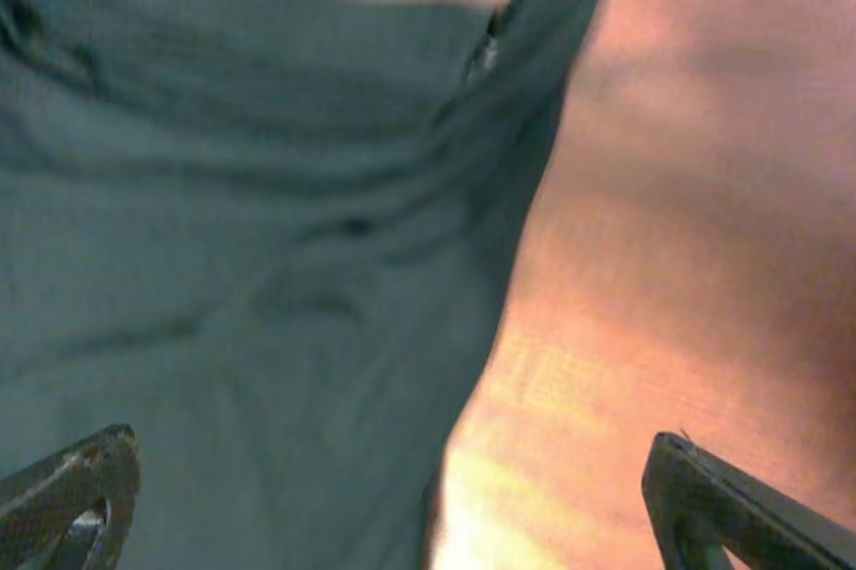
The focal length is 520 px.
Say whether the arm needs to shift left or right to align with the black garment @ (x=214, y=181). Answer: left
how far is the black garment in front of gripper along the direction its pointing
(in inches) Round it. Digits only. Answer: 8
